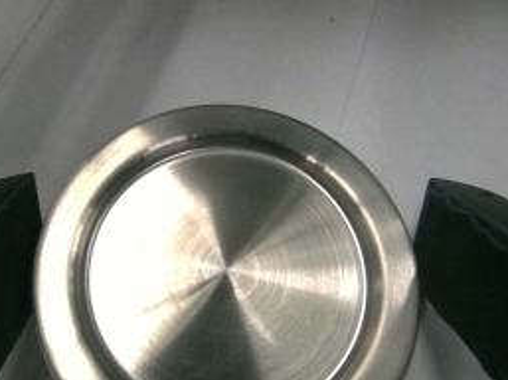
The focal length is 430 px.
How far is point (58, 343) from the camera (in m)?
0.074
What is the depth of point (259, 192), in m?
0.085
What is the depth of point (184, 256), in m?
0.081
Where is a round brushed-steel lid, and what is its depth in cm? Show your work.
Position in the image: (226, 278)
Opposite edges: (36, 289), (416, 289)
Size in the image = 416 − 36 = 380 px
Actual size ≈ 6.7 cm
Depth = focal length × actual size / size in the image = 430 × 6.7 / 380 = 7.6 cm
